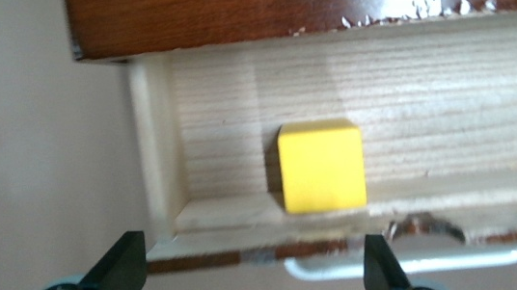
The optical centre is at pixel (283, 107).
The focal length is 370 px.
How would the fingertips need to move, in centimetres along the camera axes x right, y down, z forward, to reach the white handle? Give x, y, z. (5.1, 5.3, 9.7)
